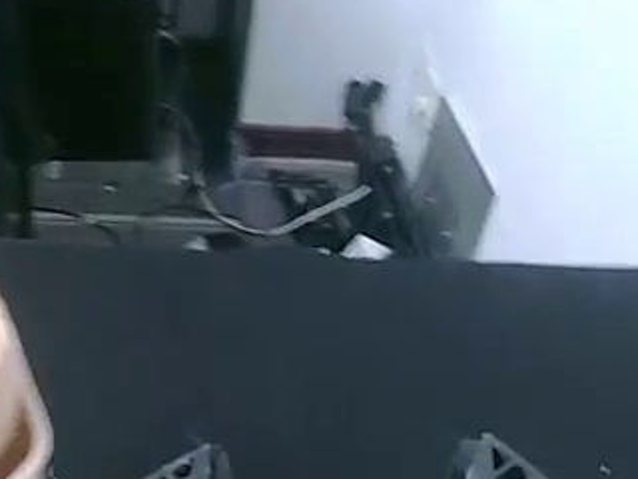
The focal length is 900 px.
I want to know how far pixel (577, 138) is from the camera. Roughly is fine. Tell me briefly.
The depth of pixel (577, 138) is 102 centimetres.

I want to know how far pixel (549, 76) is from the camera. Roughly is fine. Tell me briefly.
The depth of pixel (549, 76) is 108 centimetres.

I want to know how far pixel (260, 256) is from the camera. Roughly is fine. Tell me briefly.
The depth of pixel (260, 256) is 48 centimetres.

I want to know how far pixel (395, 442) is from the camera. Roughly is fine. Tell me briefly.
The depth of pixel (395, 442) is 41 centimetres.

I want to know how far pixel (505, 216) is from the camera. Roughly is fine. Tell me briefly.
The depth of pixel (505, 216) is 121 centimetres.

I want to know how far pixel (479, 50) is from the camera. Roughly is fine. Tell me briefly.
The depth of pixel (479, 50) is 126 centimetres.

